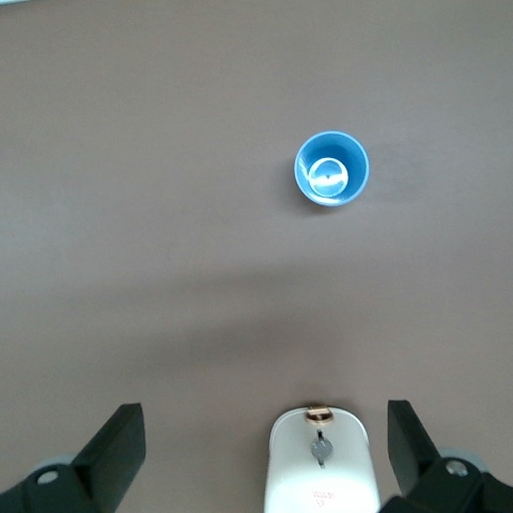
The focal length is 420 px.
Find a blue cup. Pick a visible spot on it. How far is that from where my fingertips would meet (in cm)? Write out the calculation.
Where the fingertips would meet: at (266, 408), depth ≈ 16.4 cm
Blue cup: at (331, 160), depth ≈ 54.9 cm
Forward = object depth − fingertip depth = 54.9 − 16.4 = 38.5 cm
Right of the fingertips ≈ 6.2 cm
Down from the fingertips ≈ -18.9 cm
Total distance = √(forward² + right² + down²) = √(38.5² + 6.2² + (-18.9)²) = 43.3 cm
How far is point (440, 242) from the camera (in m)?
0.569
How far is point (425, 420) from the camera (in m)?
0.594
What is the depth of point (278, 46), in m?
0.555
